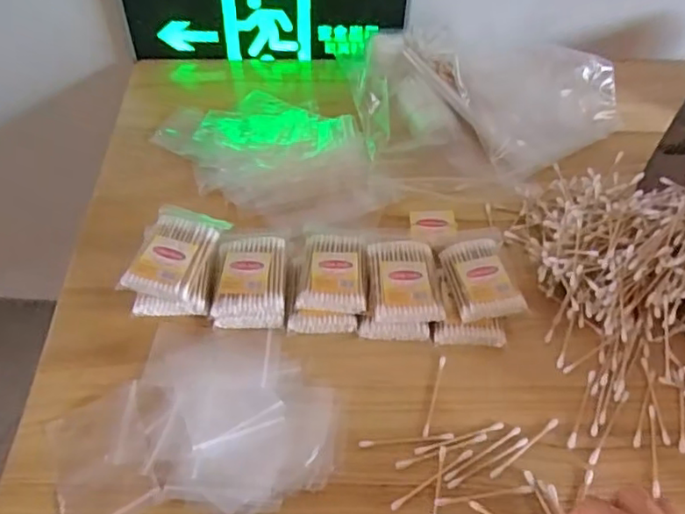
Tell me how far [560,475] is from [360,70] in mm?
481

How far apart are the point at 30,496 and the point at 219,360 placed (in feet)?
0.51

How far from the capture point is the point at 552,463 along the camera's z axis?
444 mm

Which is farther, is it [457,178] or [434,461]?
[457,178]

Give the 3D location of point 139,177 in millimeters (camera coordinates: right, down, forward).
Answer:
(-206, -81, 628)

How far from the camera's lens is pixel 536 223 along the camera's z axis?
1.927 ft

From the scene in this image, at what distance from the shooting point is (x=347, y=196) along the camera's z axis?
1.989ft

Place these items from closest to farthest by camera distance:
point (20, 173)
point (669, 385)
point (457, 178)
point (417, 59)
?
1. point (669, 385)
2. point (457, 178)
3. point (417, 59)
4. point (20, 173)

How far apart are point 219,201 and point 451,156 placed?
0.768 ft

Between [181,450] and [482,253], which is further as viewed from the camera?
[482,253]

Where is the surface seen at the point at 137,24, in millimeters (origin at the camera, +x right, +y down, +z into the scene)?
(-242, -274, 728)

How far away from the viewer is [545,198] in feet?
1.98

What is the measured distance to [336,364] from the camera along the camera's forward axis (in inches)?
19.27

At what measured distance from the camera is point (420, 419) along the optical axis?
46.7cm

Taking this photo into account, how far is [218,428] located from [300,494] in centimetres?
7.5

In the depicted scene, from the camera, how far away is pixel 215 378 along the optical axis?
1.549 feet

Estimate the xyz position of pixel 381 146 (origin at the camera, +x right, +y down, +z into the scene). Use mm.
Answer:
(39, -113, 621)

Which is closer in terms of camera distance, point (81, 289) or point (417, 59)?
point (81, 289)

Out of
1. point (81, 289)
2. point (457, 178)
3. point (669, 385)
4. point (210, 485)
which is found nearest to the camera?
point (210, 485)

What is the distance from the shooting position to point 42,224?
1017mm

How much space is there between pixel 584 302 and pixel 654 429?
4.39 inches

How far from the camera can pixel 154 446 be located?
1.452 ft

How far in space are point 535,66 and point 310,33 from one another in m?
0.27
